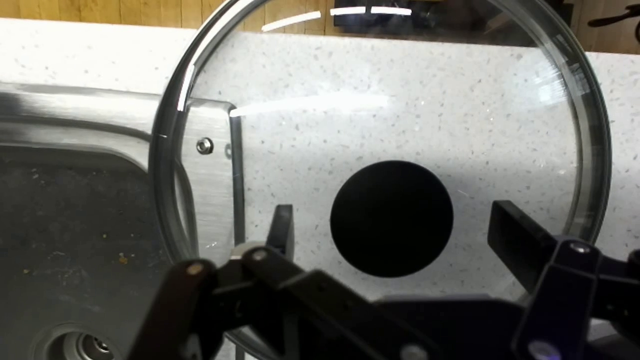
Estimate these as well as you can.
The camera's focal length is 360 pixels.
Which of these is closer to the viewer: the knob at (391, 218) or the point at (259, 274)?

the point at (259, 274)

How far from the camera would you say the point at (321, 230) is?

0.246 m

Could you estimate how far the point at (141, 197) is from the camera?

0.379 m

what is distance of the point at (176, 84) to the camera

0.218 m

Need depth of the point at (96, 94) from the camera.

0.229 m

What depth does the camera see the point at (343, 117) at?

0.229 m

